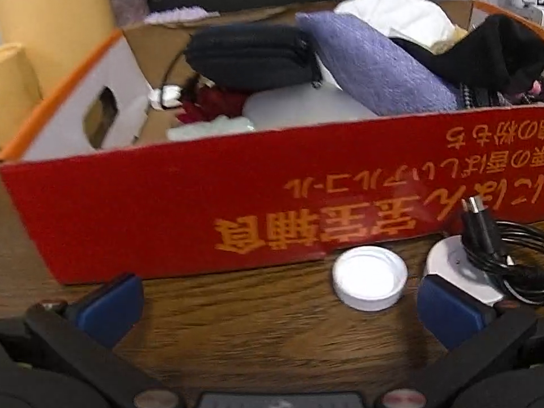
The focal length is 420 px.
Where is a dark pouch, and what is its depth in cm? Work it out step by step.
Position in the image: (253, 55)
Opposite edges: (189, 65), (314, 47)
Size in the image = √((314 − 189)² + (65 − 47)²) = 126 px
True size ≈ 6.8 cm
Depth = focal length × true size / size in the image = 420 × 6.8 / 126 = 22.7 cm
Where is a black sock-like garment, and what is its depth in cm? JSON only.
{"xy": [497, 58], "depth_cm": 16.4}
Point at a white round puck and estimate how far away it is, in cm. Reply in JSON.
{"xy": [451, 262], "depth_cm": 16.8}
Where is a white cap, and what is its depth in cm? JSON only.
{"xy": [370, 277], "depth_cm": 16.7}
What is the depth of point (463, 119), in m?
0.149
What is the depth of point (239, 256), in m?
0.179
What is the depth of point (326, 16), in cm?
20.8
